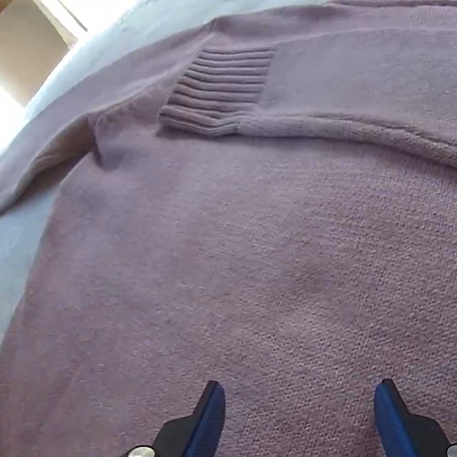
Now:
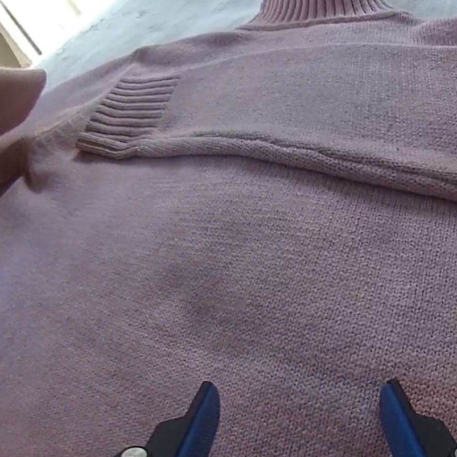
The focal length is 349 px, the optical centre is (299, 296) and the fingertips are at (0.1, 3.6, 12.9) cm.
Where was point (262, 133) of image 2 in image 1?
[405, 122]
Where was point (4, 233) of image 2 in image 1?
[71, 216]
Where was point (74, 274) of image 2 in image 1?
[172, 268]
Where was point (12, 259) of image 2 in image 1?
[84, 247]
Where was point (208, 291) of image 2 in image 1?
[352, 297]
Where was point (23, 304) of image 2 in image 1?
[104, 301]
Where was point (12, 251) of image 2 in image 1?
[84, 238]
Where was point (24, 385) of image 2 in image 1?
[108, 395]
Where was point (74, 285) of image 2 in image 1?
[173, 281]
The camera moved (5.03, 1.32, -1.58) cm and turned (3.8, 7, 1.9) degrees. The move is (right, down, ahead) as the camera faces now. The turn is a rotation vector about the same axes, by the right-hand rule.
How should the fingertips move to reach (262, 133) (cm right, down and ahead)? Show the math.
Same point in image 1: (405, 122)
Lens distortion: too large to triangulate
Depth ≈ 18.2 cm
Right of the camera ≈ -2.1 cm
Down from the camera ≈ -9.3 cm
From the fingertips = (right, down, depth) - fingertips = (-2.1, -9.3, 18.2) - (0.1, 3.6, 12.9) = (-2.2, -12.9, 5.3) cm
If I closed now, would that point be between the fingertips? no
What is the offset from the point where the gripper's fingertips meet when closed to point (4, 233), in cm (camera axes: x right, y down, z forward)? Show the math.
Same point in image 1: (71, 216)
Lens distortion: too large to triangulate
Depth ≈ 20.3 cm
Right of the camera ≈ -23.8 cm
Down from the camera ≈ -5.1 cm
From the fingertips = (right, down, depth) - fingertips = (-23.8, -5.1, 20.3) - (0.1, 3.6, 12.9) = (-23.9, -8.7, 7.4) cm
If I closed now, would that point be between the fingertips? no
